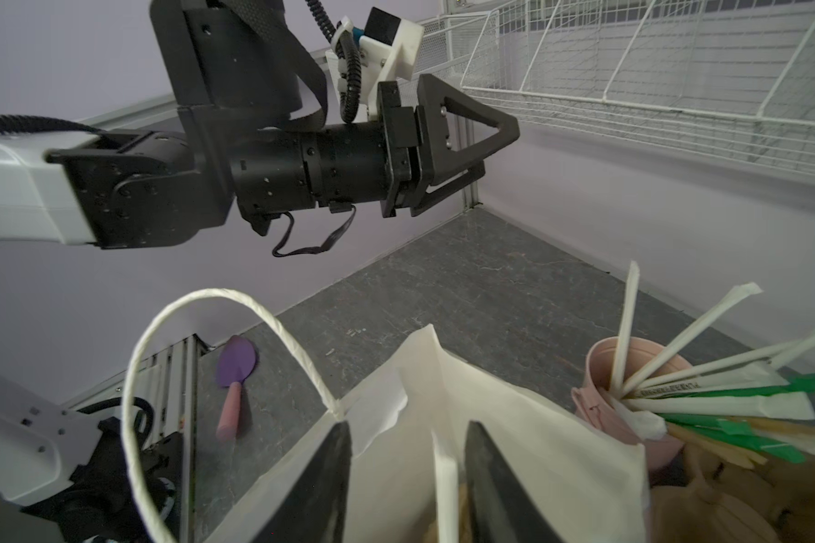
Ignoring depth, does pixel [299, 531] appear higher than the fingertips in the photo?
nope

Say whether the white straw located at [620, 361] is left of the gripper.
nope

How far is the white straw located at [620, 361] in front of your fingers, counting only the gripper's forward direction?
7.2in

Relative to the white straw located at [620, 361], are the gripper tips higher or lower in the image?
lower

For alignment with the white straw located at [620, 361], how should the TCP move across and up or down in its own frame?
right by 8.9in, then down by 5.6in

